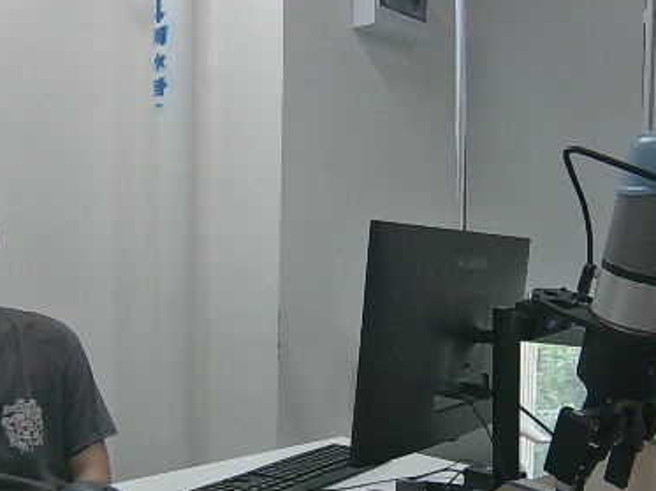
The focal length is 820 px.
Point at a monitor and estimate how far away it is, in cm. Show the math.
Location: (437, 282)
Edge pixels: (430, 445), (450, 230)
Apparent size = √((450 - 430)² + (445 - 230)²) = 216 px
Physical size ≈ 31.1 cm
Distance = focal length × physical size / apparent size = 820 × 31.1 / 216 = 118.1 cm
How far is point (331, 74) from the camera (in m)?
2.511
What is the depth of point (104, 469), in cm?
158.1
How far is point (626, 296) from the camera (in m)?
0.638
